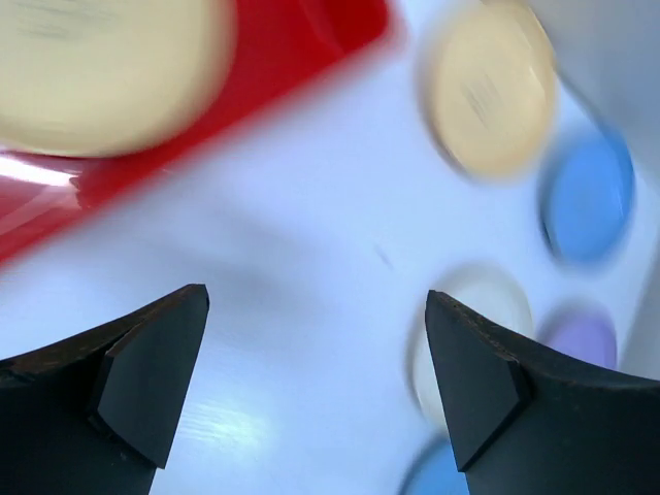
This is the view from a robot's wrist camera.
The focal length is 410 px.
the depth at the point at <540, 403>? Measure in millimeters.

68 mm from the camera.

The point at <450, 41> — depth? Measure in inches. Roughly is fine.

I'd estimate 17 in.

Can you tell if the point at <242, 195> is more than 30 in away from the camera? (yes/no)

no

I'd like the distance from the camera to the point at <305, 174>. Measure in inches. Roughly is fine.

15 in, roughly.

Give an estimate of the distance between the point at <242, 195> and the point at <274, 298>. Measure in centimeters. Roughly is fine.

They're about 10 cm apart.

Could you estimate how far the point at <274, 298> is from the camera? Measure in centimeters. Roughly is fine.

38 cm or so.

